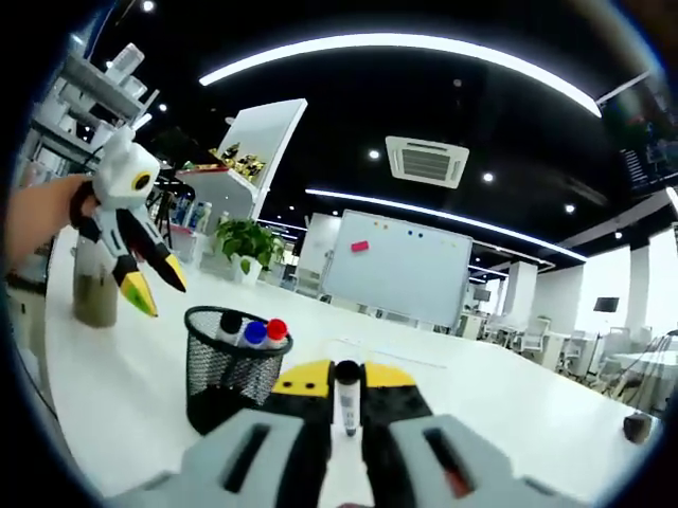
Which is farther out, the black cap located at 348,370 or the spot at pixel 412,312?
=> spot at pixel 412,312
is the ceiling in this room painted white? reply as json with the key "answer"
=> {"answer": "no"}
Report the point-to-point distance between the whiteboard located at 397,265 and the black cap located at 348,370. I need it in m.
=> 1.3
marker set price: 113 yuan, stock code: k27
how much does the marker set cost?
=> the marker set costs 113 yuan.
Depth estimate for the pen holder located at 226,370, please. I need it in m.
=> 0.1
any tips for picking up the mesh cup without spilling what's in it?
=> grip it gently and keep it upright
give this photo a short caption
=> robot gripper holding a marker in an office
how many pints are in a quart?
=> two pints
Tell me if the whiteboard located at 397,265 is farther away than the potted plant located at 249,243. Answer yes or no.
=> Yes.
